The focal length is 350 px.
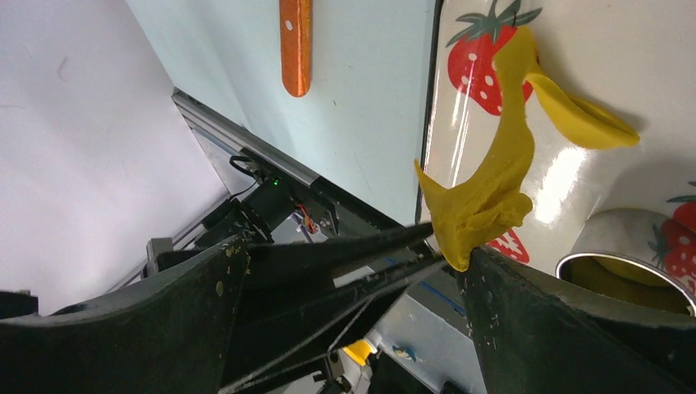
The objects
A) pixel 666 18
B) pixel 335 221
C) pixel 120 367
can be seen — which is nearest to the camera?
pixel 120 367

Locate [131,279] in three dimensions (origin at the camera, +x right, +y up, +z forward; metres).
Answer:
(-0.485, -0.178, 0.774)

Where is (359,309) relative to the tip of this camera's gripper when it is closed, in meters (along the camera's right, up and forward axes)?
(0.004, -0.034, 0.015)

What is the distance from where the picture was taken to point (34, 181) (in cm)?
54.7

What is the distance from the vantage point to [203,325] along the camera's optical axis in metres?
0.105

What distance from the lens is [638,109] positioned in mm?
151

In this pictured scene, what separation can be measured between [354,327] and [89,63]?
0.583 metres

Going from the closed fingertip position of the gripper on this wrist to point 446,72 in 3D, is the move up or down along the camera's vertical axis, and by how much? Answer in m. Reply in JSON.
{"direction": "up", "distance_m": 0.086}

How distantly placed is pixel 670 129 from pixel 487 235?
0.097 metres

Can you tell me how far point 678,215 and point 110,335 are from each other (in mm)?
230

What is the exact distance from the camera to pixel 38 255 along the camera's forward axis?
1.979ft

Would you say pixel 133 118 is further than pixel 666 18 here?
Yes

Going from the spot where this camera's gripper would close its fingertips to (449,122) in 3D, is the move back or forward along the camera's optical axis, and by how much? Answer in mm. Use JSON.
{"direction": "forward", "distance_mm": 75}

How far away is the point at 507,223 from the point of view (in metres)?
0.130

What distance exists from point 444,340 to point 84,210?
65.1 centimetres

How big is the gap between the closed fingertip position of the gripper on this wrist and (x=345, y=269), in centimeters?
2.4

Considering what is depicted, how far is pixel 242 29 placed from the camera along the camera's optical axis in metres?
0.331

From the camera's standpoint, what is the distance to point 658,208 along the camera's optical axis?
0.174 metres

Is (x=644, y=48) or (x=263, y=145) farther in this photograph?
(x=263, y=145)

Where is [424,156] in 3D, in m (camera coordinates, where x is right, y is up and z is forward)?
(0.052, 0.030, 0.248)

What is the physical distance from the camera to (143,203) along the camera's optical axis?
708mm

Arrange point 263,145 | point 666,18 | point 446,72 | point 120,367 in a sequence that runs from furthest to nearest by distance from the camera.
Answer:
point 263,145 > point 446,72 > point 666,18 > point 120,367

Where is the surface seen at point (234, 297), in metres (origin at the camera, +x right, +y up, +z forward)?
(-0.043, -0.037, 0.131)

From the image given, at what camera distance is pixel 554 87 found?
16.5 cm

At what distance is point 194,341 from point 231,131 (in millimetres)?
510

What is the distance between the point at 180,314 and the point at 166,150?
0.689 m

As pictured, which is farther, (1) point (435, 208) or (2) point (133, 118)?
(2) point (133, 118)
